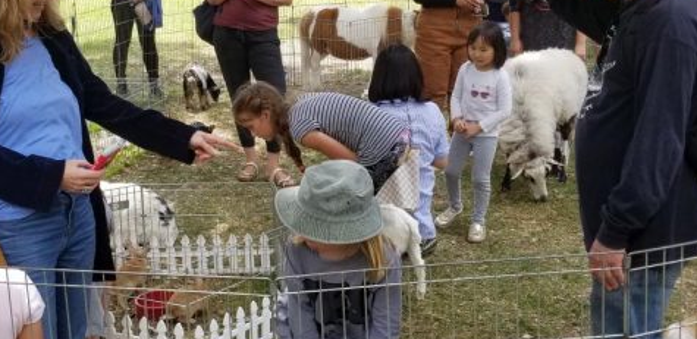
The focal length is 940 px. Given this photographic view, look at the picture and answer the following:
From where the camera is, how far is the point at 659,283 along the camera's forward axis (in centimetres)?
291

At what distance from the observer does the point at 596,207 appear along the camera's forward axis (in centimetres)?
301

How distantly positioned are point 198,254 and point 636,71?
10.4 ft

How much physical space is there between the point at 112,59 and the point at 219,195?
427cm

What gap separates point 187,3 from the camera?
50.5 feet

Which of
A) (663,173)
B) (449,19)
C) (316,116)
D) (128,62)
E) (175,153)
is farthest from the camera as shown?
(128,62)

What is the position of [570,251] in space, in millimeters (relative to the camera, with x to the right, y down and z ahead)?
(1336, 493, 5879)

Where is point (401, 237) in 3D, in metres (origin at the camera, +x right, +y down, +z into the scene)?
(0.26, 0.34, 4.82)

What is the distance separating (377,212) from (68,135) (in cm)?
103

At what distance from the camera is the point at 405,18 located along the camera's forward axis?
10173 millimetres

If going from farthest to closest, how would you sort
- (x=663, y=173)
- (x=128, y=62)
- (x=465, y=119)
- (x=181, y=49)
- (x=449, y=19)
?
(x=181, y=49), (x=128, y=62), (x=449, y=19), (x=465, y=119), (x=663, y=173)

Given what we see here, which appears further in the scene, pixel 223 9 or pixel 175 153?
pixel 223 9

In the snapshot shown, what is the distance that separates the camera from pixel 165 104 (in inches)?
375

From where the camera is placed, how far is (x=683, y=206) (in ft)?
9.40

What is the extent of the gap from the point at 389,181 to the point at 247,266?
937 mm

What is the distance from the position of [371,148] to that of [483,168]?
1.54m

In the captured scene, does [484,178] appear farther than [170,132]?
Yes

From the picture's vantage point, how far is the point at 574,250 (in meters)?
6.10

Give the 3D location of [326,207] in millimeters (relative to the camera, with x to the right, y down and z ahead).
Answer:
(-71, 119, 2974)

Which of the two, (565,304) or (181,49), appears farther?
(181,49)

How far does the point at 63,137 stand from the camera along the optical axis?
2.98m

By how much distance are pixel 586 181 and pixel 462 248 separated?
305 cm

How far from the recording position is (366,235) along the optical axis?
2.98 meters
